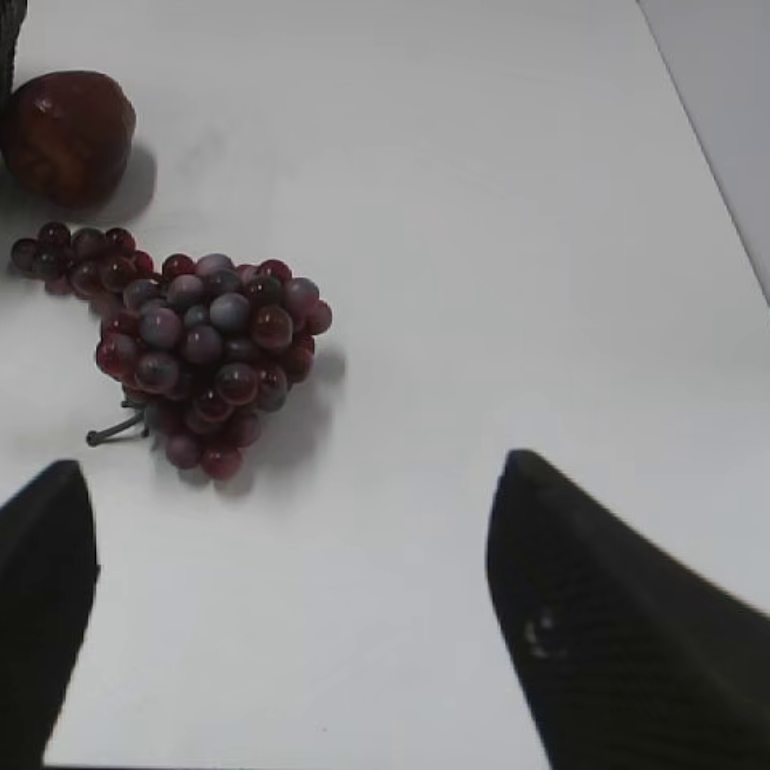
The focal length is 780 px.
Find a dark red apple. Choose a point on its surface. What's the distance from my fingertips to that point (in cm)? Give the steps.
Where the fingertips would meet: at (297, 521), depth ≈ 12.1 cm
Dark red apple: at (69, 133), depth ≈ 42.5 cm
Forward = object depth − fingertip depth = 42.5 − 12.1 = 30.4 cm
Right of the fingertips ≈ -12.5 cm
Down from the fingertips ≈ -14.5 cm
Distance = √(forward² + right² + down²) = √(30.4² + (-12.5)² + (-14.5)²) = 35.9 cm
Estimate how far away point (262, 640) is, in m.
0.32
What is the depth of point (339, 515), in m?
0.36
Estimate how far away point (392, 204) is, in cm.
47.7
